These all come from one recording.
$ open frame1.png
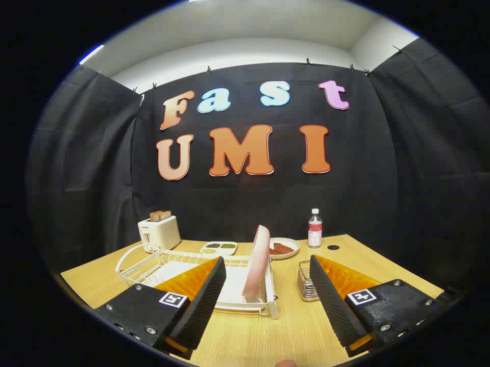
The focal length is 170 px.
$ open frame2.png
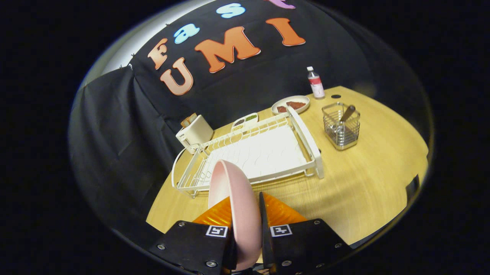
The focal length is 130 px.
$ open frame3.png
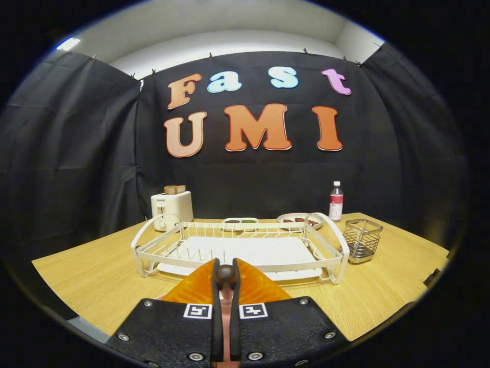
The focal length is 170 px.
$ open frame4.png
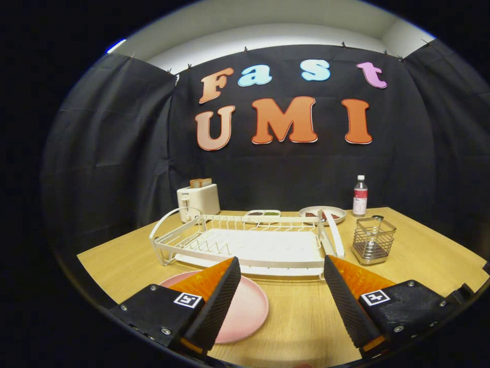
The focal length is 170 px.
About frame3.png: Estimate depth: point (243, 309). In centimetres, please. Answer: 5.9cm from the camera.
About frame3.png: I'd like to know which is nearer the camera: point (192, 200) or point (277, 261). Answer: Point (277, 261) is nearer the lens.
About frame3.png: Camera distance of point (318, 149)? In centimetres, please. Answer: Roughly 81.2cm.
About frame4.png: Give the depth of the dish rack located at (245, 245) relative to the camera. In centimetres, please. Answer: About 42.2cm from the camera.
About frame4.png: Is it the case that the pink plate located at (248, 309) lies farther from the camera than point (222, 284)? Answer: Yes
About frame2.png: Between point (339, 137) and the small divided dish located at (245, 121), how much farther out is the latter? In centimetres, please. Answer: Around 45.4cm, I think.
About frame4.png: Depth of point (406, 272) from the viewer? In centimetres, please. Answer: It's roughly 15.4cm from the lens.
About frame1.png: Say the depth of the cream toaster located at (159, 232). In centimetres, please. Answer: I'd estimate 60.3cm.
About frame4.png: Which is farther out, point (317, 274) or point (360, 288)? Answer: Probably point (317, 274).
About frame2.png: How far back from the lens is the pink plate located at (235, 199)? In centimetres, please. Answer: It's about 9.5cm away.
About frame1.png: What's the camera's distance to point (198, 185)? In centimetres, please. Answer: Close to 90.9cm.
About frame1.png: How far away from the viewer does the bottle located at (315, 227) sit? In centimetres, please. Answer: Around 59.9cm.
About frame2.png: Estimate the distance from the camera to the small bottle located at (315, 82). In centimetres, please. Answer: I'd say 45.6cm.
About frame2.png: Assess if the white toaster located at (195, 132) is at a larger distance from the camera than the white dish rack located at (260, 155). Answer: Yes
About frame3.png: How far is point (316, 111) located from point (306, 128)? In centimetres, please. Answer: About 15.0cm apart.
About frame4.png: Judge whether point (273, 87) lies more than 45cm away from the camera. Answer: Yes
